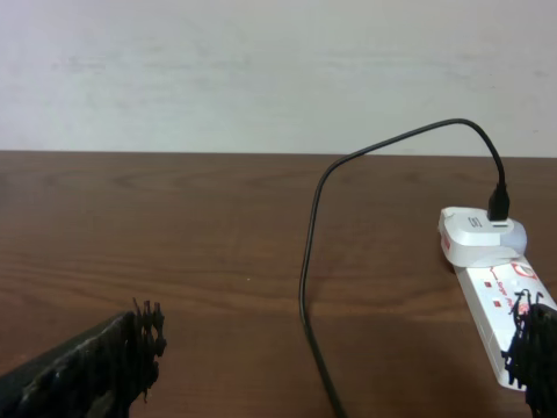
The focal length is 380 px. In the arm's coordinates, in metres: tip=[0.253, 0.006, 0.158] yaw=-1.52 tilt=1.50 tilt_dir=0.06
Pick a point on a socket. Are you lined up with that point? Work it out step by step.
Socket: pixel (503, 314)
Spot straight below the gripper: below the image
Error right in the image ≈ 0.132 m
Error up in the image ≈ 0.149 m
Image right, in the arm's axes = (cos(yaw), sin(yaw)) = (cos(-1.52), sin(-1.52)) = (0.051, -0.999)
Image up, in the arm's axes = (-sin(yaw), cos(yaw)) = (0.999, 0.051)
Move = error right × image right + error up × image up = 0.132 × (0.051, -0.999) + 0.149 × (0.999, 0.051) = (0.156, -0.124) m
Target = tip + move = (0.253, 0.006) + (0.156, -0.124) = (0.409, -0.118) m
Length of the move = √(0.156² + (-0.124)²) = 0.199 m
Lined up (within 0.02 m)? 0.199 ≥ 0.02, so no
